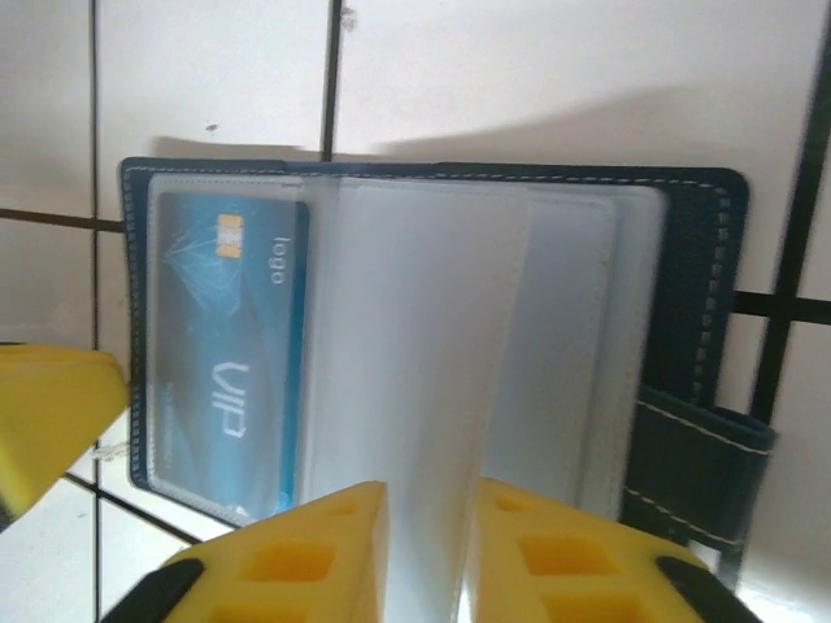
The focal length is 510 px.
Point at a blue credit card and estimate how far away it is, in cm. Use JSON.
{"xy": [226, 256], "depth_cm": 13.5}
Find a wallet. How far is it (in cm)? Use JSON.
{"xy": [471, 314], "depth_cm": 10.4}
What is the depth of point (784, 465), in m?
0.09
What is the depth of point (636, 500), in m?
0.10
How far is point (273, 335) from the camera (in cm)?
13.0
